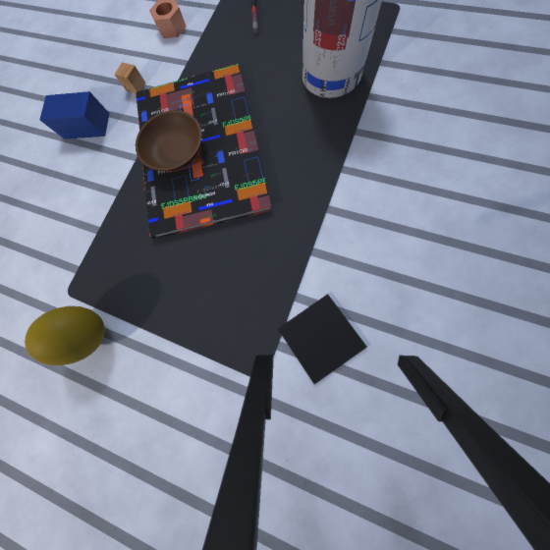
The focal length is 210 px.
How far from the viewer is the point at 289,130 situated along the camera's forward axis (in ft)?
0.876

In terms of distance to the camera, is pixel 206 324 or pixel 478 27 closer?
pixel 206 324

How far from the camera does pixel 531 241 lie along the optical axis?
0.217 metres

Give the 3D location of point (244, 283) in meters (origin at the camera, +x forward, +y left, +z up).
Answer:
(0.235, 0.034, -0.009)

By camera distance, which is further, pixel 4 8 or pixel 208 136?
pixel 4 8

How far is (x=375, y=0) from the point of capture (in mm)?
189

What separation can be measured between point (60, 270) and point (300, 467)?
0.344m

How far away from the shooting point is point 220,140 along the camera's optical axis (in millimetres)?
262

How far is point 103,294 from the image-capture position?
0.249m

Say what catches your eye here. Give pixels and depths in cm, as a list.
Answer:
- nut [168,22]: 29.9 cm
- ball [64,335]: 19.1 cm
- block [75,115]: 26.5 cm
- cube [130,78]: 28.4 cm
- tile [321,339]: 21.5 cm
- book [218,162]: 25.7 cm

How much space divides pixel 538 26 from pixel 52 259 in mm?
663

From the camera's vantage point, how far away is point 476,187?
232mm

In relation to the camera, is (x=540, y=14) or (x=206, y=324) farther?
(x=540, y=14)

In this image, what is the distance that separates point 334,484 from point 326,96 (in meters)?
0.415

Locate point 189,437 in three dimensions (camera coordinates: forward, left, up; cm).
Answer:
(21.2, 8.5, -16.1)

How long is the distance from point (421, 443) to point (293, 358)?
0.134m

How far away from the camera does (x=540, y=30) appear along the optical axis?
26.1 centimetres

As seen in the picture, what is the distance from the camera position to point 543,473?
181mm
